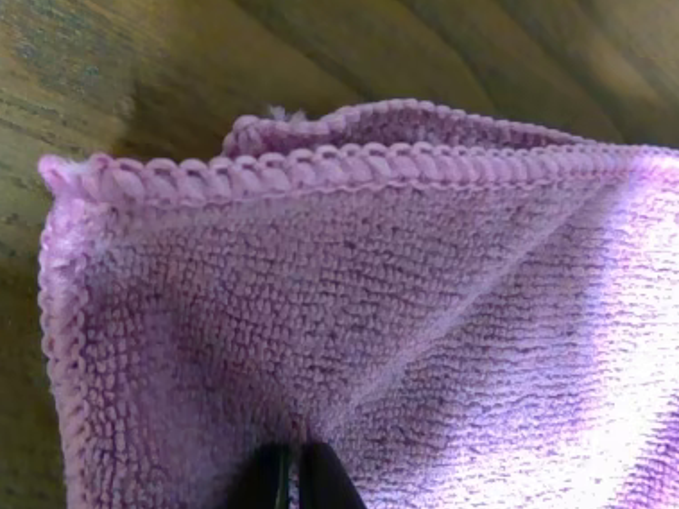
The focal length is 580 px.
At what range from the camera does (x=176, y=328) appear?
78 millimetres

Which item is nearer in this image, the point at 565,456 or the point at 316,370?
the point at 316,370

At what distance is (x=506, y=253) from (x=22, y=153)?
0.249ft

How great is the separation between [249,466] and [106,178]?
0.045m

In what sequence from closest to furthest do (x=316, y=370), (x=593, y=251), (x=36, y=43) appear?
(x=36, y=43), (x=316, y=370), (x=593, y=251)

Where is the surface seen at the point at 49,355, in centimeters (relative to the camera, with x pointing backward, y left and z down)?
(-7.1, 3.7, 1.3)

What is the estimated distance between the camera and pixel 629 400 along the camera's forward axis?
5.03 inches

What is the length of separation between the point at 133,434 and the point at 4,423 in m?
0.019

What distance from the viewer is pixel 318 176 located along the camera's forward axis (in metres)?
0.082

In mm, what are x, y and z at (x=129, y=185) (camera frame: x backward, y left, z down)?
(-69, 26, -8)

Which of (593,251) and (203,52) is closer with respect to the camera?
(203,52)

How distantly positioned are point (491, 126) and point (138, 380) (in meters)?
0.069

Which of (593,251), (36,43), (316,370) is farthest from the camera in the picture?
(593,251)

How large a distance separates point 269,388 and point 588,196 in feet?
0.217

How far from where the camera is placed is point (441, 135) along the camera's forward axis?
0.095 m

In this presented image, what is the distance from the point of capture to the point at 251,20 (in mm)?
78

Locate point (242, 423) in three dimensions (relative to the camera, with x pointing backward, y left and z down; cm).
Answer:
(-8.7, 1.5, 2.6)

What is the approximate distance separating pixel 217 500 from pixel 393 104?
6.6 cm

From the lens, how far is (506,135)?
10.1 centimetres

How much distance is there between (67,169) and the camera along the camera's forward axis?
0.068 m

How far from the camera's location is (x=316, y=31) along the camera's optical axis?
0.083m

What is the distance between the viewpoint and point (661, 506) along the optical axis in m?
0.138

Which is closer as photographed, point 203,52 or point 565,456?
point 203,52
